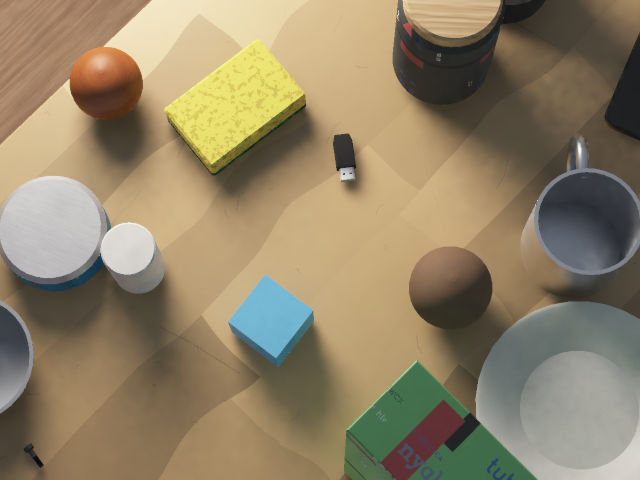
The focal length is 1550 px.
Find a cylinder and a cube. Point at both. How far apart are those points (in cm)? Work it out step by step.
Cylinder: at (133, 257), depth ≈ 113.7 cm
Cube: at (271, 320), depth ≈ 114.7 cm
Difference in the image plane ≈ 11.1 cm
Depth difference = 114.7 - 113.7 = 1.0 cm
Distance = √(difference in the image plane² + depth difference²) = √(11.1² + 1.0²) = 11.1 cm
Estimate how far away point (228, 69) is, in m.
1.212
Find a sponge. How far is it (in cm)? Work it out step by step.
Position in the image: (236, 107)
Edge pixels: (187, 144), (284, 69)
Apparent size = √((284 - 187)² + (144 - 69)²) = 123 px
Real size ≈ 9.6 cm
Depth = focal length · real size / apparent size = 1550 · 9.6 / 123 = 121.0 cm
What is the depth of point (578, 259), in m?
1.197
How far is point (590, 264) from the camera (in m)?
1.196
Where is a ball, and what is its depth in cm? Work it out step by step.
Position in the image: (450, 287)
Edge pixels: (421, 258), (479, 317)
Apparent size = √((479 - 421)² + (317 - 258)²) = 83 px
Real size ≈ 6.1 cm
Depth = focal length · real size / apparent size = 1550 · 6.1 / 83 = 113.9 cm
